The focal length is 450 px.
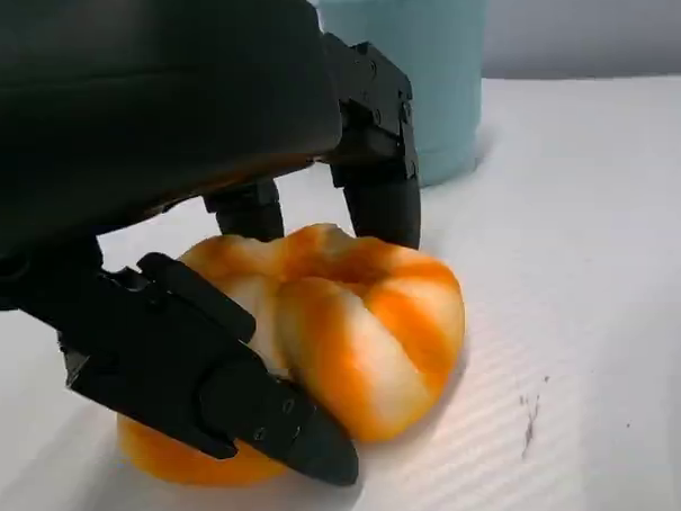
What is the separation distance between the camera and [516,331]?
149mm

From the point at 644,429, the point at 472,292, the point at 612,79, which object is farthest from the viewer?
the point at 612,79

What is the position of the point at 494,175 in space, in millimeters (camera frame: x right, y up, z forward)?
(79, 41, 227)

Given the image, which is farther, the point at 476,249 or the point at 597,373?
the point at 476,249

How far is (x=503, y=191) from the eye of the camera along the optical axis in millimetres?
214

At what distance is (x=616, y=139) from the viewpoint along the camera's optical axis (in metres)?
0.23

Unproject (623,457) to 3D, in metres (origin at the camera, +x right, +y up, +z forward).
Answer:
(0.073, -0.053, 0.111)

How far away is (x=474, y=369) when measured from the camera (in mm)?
140

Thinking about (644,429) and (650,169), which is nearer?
(644,429)

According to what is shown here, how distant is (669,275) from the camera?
15.5 centimetres

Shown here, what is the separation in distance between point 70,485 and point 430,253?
15.2 centimetres

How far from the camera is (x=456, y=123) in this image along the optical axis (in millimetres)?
209

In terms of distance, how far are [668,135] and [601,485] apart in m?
0.20

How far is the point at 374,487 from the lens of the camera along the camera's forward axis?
0.12m

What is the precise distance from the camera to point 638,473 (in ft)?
0.35

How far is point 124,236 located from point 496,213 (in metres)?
0.20

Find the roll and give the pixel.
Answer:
(365,328)

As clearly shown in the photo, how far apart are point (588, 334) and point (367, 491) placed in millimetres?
86
